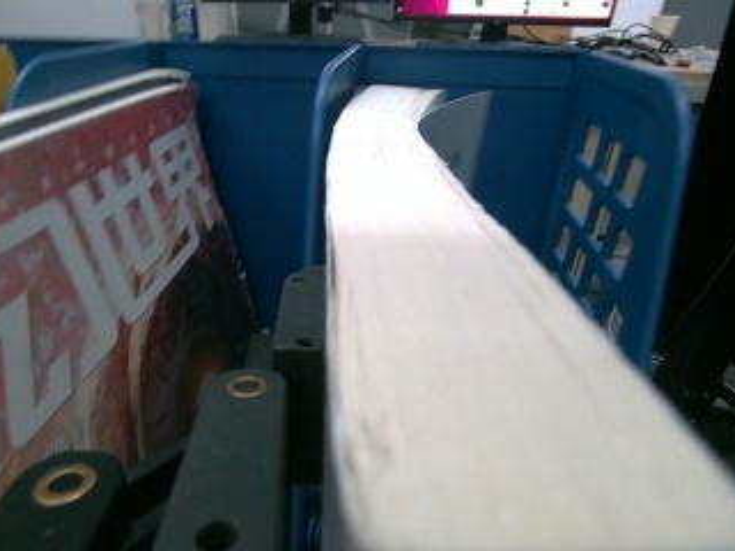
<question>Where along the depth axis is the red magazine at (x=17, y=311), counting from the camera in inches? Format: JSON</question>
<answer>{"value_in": 3.8}</answer>
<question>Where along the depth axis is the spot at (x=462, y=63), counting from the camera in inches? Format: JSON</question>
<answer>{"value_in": 7.4}</answer>
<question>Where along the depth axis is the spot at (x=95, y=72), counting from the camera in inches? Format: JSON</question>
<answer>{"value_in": 6.1}</answer>
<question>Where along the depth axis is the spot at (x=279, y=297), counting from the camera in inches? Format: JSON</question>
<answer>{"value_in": 9.3}</answer>
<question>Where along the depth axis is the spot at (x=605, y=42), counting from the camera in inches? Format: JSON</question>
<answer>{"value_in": 56.2}</answer>
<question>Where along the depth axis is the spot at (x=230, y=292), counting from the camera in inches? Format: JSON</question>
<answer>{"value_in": 8.1}</answer>
